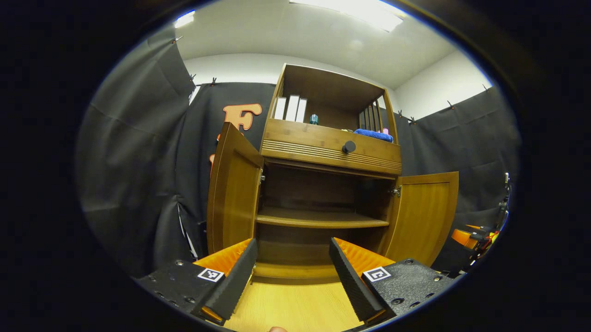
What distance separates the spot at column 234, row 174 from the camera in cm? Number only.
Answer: 24.3
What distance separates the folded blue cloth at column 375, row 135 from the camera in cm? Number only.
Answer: 53.6
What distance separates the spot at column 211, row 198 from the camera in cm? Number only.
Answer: 16.9
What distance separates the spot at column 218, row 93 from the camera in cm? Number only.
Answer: 87.2
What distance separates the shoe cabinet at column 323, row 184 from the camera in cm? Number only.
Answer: 80.5
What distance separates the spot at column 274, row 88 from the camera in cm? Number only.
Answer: 92.6
